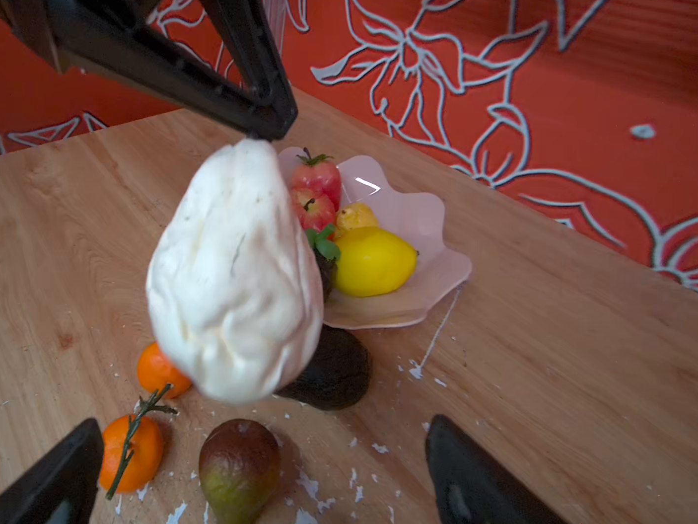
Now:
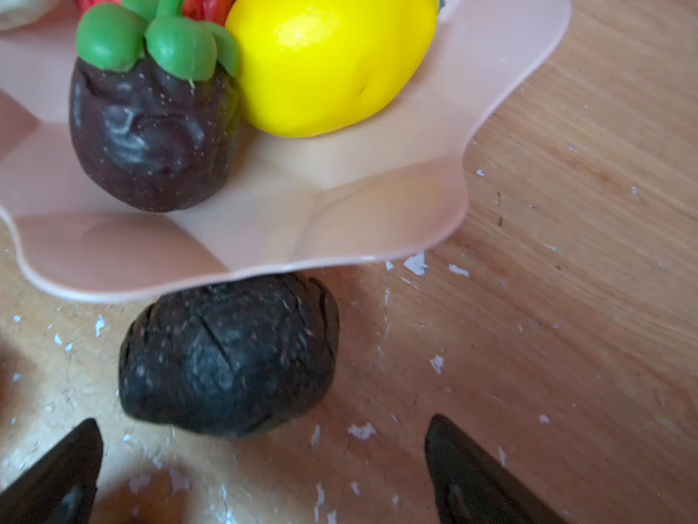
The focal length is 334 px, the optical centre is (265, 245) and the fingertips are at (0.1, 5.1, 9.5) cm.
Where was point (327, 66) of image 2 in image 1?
[371, 267]
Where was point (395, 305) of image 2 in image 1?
[402, 389]
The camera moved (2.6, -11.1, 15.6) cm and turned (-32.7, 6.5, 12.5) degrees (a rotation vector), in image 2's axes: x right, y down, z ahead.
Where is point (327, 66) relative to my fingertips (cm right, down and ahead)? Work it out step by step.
In image 1: (371, 267)
Lens distortion: small, but non-square pixels can throw off triangulation
Estimated depth ≈ 11.8 cm
Right of the camera ≈ 2.2 cm
Down from the camera ≈ -5.9 cm
Offset = (right, down, depth) − fingertips = (2.2, -5.9, 11.8) − (0.1, 5.1, 9.5) = (2.1, -11.0, 2.3) cm
Between the fingers? no
